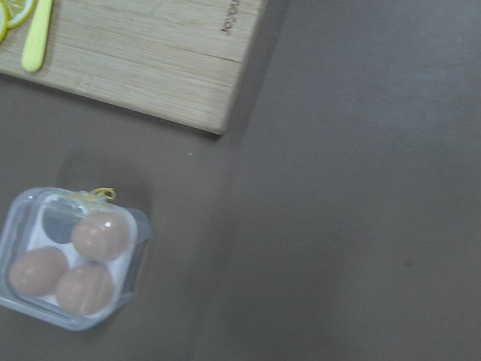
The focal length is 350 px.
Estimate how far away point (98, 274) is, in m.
0.288
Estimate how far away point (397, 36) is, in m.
0.303
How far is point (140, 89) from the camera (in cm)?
32.4
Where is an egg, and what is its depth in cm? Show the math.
Pixel: (34, 274)
Edge pixels: (18, 258), (56, 282)
Apparent span = sqrt((56 - 18)^2 + (282 - 258)^2) = 45 px
Actual span: about 3.8 cm
Distance from the camera = focal length * actual span / apparent span = 350 * 3.8 / 45 = 29.6 cm
